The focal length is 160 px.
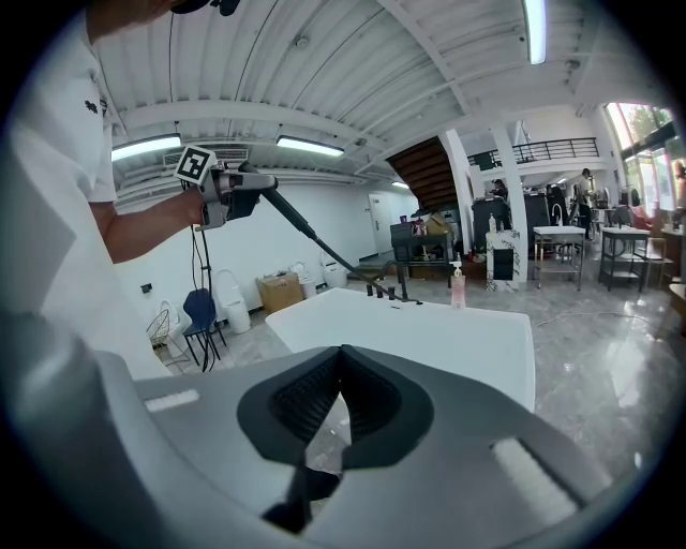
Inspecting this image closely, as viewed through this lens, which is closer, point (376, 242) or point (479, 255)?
point (479, 255)

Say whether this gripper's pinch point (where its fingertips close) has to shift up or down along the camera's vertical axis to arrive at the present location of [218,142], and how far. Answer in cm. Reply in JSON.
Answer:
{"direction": "up", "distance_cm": 175.7}

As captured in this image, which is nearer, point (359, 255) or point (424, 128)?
point (424, 128)

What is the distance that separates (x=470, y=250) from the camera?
247.4 centimetres

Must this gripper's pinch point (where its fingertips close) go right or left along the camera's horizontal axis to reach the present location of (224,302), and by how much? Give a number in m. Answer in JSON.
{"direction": "left", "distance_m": 1.933}

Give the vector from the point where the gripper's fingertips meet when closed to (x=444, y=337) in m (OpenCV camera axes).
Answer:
(0.449, 0.249, 0.506)

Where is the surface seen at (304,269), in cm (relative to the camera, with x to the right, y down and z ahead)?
(-79.1, 2.6, 328.2)

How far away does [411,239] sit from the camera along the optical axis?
8.604 ft

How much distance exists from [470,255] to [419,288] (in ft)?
3.485

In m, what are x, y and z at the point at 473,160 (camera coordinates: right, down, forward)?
(5.773, -4.812, 5.251)

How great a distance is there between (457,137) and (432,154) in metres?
1.360

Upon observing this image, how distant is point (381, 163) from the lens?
11.188 feet

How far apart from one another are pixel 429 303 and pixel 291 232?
10.203 feet

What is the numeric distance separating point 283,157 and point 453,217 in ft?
12.350

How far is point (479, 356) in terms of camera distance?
1.436ft

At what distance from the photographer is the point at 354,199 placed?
4.472m

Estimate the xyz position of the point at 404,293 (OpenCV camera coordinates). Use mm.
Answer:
(394, 160, 1000)

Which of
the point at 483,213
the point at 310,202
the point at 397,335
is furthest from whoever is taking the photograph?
the point at 310,202

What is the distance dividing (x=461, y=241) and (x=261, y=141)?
3956 mm

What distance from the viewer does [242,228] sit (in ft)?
8.941

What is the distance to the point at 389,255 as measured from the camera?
4.839 metres

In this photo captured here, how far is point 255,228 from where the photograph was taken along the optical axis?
288.1cm

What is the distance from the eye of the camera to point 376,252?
5.077 m

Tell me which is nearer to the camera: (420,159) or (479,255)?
(479,255)

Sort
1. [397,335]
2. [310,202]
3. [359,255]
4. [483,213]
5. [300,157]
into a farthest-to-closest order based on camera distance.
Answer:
[359,255] → [310,202] → [300,157] → [483,213] → [397,335]

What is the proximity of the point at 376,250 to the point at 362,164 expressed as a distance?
2.544m

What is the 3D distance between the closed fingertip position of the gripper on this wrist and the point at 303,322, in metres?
0.992
